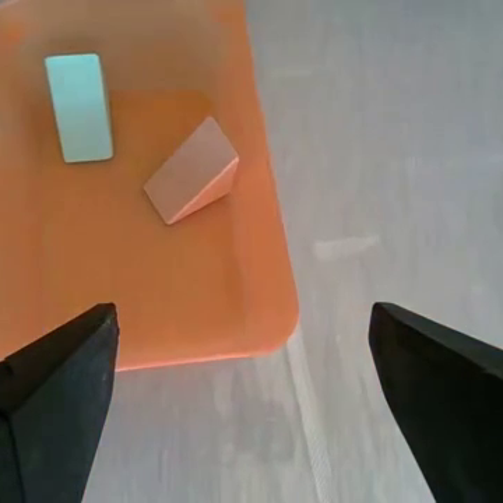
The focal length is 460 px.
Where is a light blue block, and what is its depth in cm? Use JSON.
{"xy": [77, 108], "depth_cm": 25.2}
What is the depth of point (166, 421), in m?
0.231
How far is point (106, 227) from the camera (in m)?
0.260
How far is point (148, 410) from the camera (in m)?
0.232
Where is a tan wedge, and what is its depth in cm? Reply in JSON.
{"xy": [192, 171], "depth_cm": 24.5}
